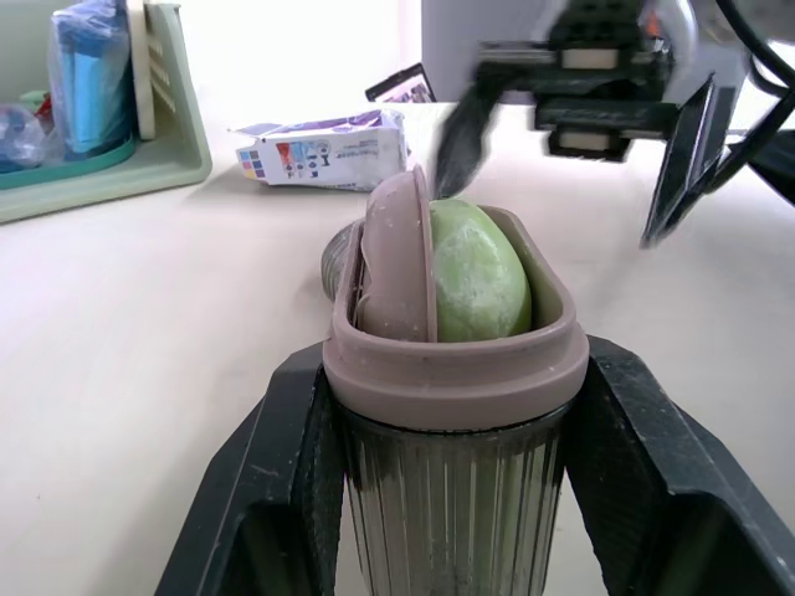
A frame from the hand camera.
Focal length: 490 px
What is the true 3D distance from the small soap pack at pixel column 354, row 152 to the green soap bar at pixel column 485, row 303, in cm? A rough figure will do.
29
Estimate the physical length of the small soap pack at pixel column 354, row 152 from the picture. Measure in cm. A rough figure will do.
12
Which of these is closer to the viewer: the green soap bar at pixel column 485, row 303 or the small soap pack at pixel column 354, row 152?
green soap bar
